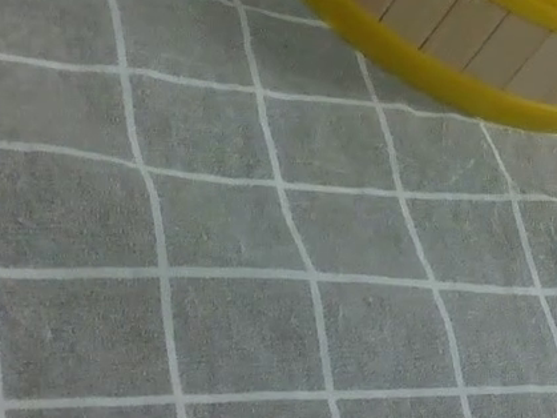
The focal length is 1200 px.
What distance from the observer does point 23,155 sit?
0.366 m

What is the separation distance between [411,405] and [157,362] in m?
0.084

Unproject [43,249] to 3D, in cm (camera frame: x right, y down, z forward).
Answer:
(-6.6, 1.2, 35.2)

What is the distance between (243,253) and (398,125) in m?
0.100

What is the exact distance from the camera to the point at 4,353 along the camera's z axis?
329mm

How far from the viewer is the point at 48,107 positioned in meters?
0.382

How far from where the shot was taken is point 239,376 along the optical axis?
0.357 meters

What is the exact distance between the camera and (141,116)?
39.7 centimetres

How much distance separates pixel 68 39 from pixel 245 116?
6.3cm

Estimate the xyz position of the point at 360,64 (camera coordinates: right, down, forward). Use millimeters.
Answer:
(32, -56, 462)

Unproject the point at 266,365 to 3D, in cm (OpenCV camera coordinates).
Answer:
(-0.3, 4.7, 36.3)

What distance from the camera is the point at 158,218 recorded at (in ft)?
1.231

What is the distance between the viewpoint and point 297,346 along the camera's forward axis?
0.372m

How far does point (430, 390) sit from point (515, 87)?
13.9 centimetres

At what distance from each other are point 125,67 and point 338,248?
9.2 centimetres

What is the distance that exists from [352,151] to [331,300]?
0.222 feet

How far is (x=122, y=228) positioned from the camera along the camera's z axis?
1.206ft

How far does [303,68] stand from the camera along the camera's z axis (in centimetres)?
44.5
